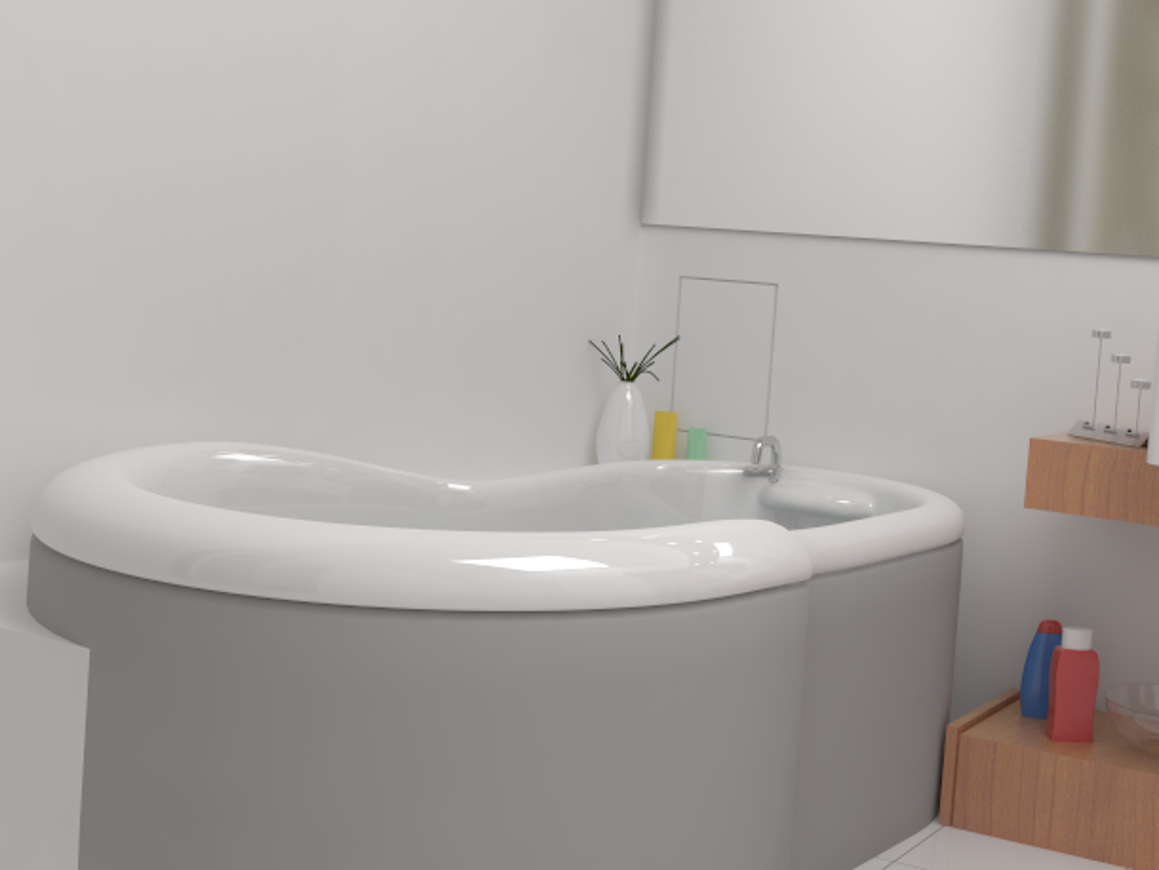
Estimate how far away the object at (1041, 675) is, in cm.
315.8
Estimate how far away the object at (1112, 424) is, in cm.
299.1
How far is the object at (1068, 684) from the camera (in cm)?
301.6
